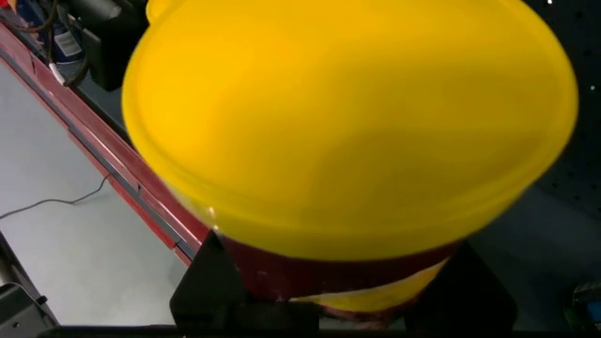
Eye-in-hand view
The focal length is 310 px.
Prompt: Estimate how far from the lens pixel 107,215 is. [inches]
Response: about 49.9 inches

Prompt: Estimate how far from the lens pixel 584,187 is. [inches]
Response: about 13.3 inches

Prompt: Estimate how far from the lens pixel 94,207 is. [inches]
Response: about 50.6 inches

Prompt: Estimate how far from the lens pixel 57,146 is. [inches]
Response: about 56.1 inches

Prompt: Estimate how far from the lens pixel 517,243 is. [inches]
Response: about 12.8 inches

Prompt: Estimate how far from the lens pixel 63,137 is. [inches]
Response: about 57.3 inches

